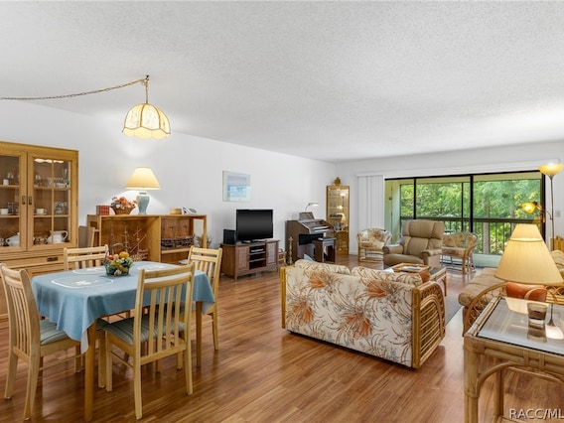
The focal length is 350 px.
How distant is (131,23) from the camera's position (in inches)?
89.5

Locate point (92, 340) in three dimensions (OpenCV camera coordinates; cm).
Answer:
(-119, 81, 214)

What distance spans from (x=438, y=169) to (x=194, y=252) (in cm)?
626

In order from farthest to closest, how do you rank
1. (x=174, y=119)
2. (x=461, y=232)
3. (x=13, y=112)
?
(x=461, y=232) > (x=174, y=119) > (x=13, y=112)

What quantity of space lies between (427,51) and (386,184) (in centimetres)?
632

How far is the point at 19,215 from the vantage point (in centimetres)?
367

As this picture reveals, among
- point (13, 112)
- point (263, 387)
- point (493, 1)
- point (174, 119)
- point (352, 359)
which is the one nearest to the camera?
point (493, 1)

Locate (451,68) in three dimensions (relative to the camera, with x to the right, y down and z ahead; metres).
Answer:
(1.47, -1.25, 3.09)

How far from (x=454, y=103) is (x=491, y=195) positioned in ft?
13.8

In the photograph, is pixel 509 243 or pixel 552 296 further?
pixel 552 296

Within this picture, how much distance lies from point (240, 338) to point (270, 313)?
2.81ft

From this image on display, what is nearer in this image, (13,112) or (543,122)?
(13,112)

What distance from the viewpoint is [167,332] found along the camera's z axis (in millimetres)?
2308

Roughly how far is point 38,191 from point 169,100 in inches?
70.7

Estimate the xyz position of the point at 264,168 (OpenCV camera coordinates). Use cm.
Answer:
(-38, -91, 735)

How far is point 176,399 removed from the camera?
2.33 metres

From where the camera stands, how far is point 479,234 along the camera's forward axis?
7.64 metres

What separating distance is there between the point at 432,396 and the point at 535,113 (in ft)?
13.1

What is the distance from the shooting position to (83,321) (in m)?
2.05

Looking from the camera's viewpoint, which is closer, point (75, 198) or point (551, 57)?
point (551, 57)

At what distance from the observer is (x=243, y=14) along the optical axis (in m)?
2.19

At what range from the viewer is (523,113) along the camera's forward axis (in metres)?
4.59

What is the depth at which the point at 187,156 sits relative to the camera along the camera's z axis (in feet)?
19.2
